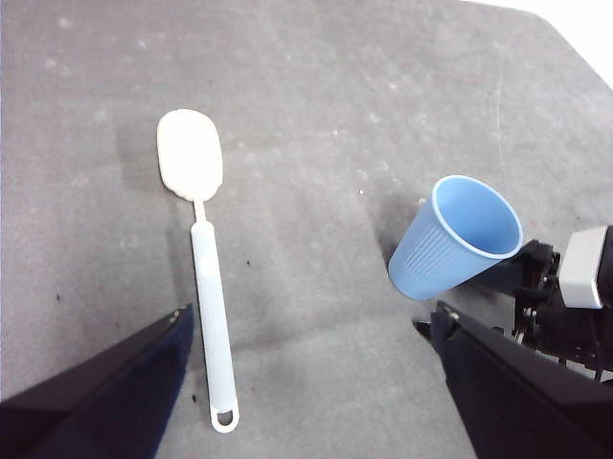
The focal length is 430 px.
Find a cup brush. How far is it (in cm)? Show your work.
Pixel: (206, 277)
Opposite edges: (185, 109), (216, 430)
Apparent size = sqrt((216 - 185)^2 + (430 - 109)^2) = 322 px
Actual size: about 26.6 cm
Distance = focal length * actual size / apparent size = 430 * 26.6 / 322 = 35.5 cm
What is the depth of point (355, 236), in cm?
44.3
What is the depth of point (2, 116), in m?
0.385
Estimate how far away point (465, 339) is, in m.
0.109
